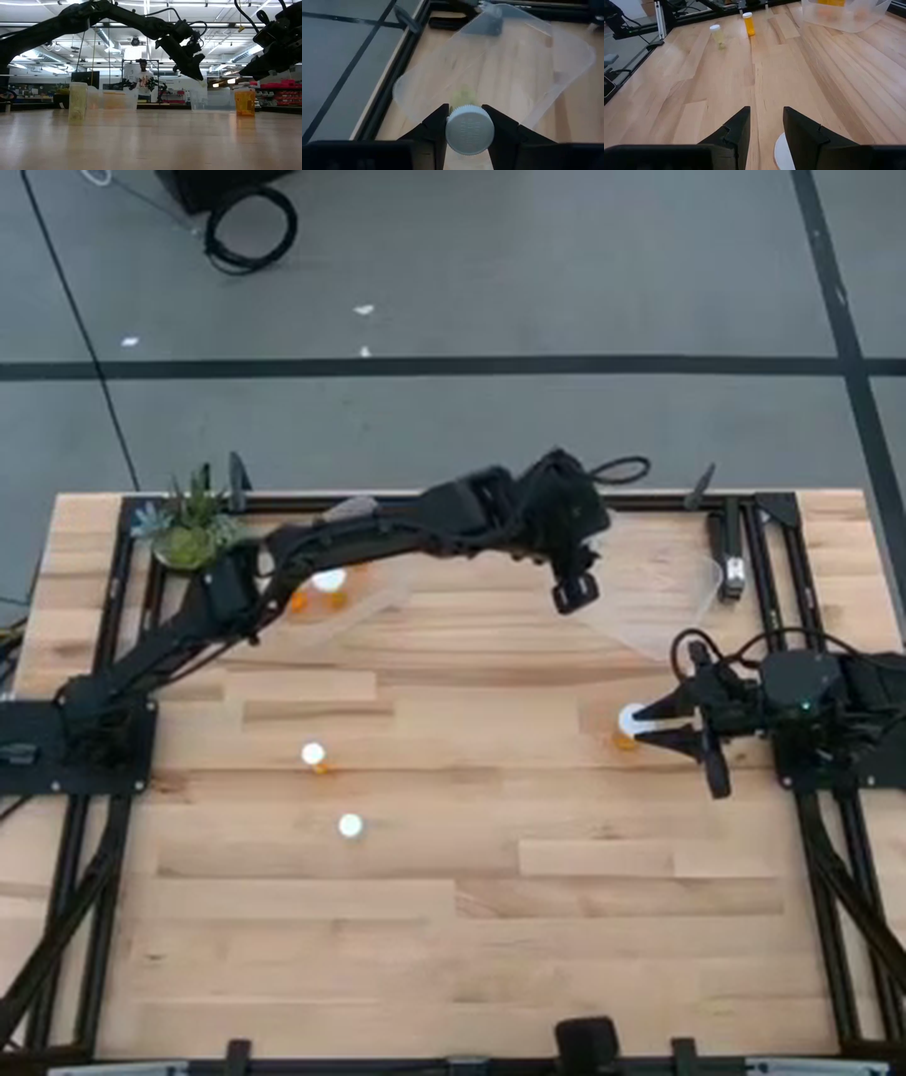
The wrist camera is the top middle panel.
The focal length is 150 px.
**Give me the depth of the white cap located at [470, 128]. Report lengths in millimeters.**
75mm

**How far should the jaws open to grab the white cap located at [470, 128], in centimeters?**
2.4cm

